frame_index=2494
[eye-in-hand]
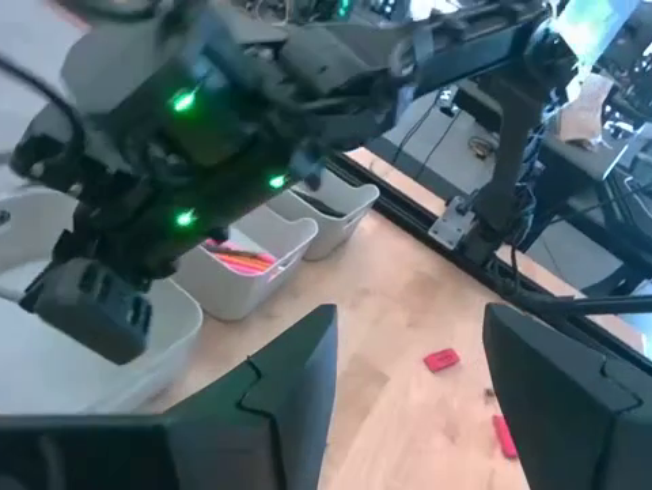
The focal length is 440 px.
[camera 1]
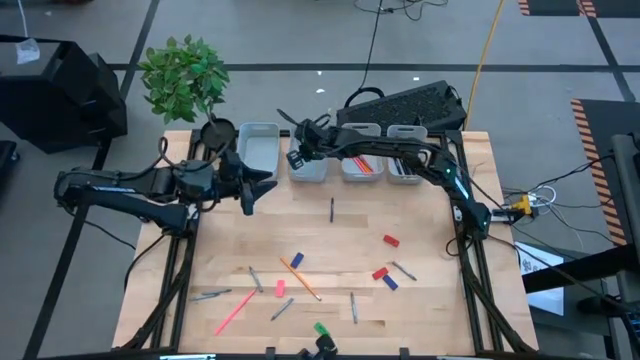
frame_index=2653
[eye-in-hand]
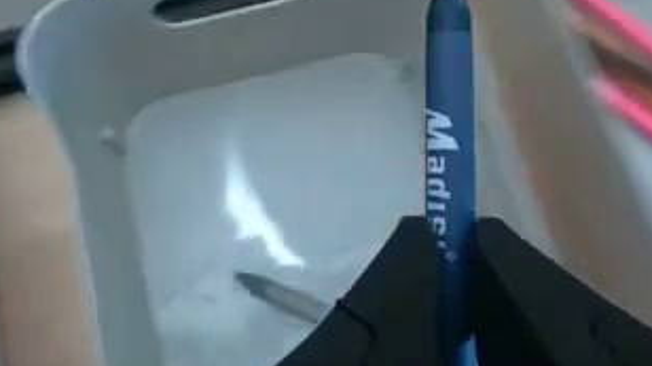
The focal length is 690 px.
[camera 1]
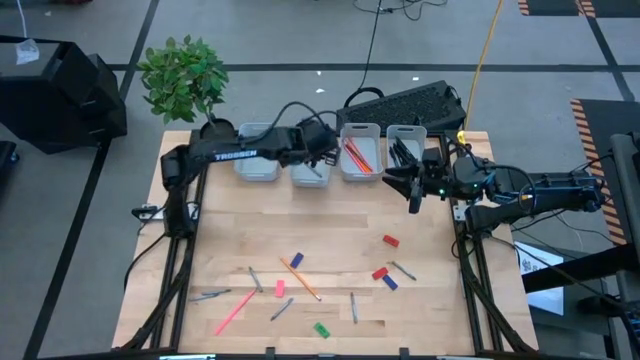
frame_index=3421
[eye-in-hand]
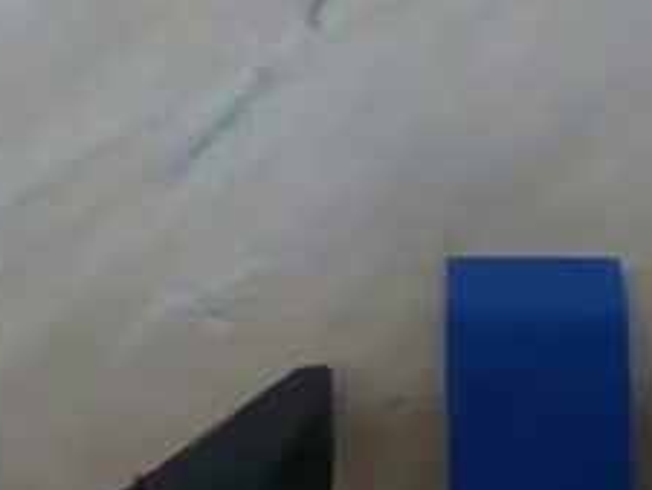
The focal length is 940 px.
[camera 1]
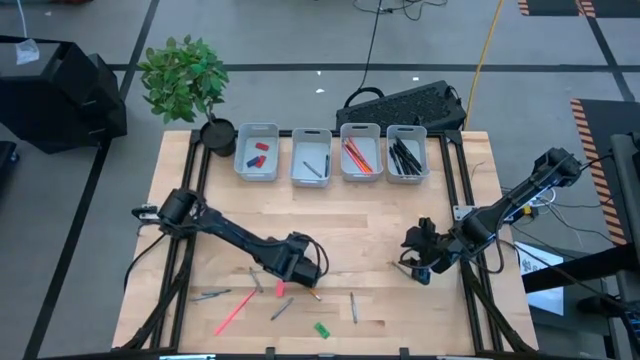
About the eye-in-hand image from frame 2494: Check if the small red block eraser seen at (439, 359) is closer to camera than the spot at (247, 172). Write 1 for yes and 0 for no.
0

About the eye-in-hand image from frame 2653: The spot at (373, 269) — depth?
86 mm

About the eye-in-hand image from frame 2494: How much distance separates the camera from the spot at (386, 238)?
689 mm

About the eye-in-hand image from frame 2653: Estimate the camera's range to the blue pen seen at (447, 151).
104 mm

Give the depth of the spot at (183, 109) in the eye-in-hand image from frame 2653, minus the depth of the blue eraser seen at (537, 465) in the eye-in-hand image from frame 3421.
189 mm

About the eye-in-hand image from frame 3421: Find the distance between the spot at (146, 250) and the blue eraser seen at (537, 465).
53 mm

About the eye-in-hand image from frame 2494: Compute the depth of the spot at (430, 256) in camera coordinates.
697 mm

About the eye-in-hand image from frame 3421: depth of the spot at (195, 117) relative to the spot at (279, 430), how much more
29 mm

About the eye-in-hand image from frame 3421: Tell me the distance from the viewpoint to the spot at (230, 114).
116 mm

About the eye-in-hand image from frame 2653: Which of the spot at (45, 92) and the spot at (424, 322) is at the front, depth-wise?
The spot at (424, 322)

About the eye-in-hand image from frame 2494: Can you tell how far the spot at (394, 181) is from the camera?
826 mm

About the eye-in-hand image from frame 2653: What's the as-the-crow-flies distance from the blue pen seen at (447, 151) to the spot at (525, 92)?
182 mm

